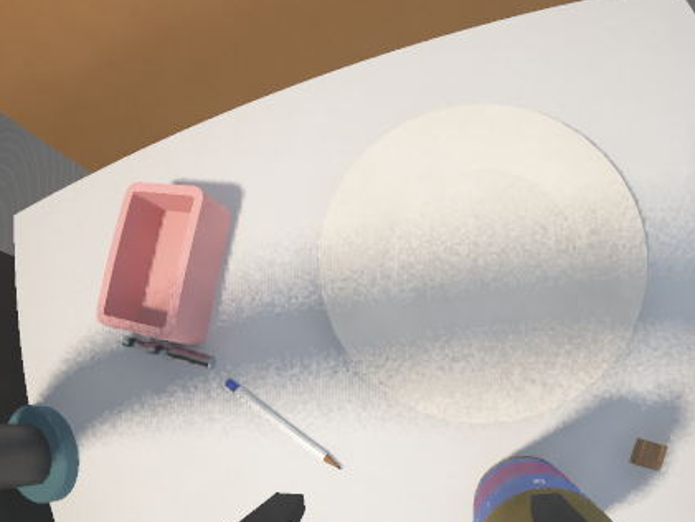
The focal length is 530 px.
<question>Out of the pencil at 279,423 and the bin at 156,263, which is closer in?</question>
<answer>pencil</answer>
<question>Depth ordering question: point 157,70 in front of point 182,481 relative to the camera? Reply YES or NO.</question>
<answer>NO</answer>
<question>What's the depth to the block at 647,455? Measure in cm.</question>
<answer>30.2</answer>
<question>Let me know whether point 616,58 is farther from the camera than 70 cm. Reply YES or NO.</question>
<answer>NO</answer>
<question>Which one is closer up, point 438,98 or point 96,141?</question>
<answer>point 438,98</answer>
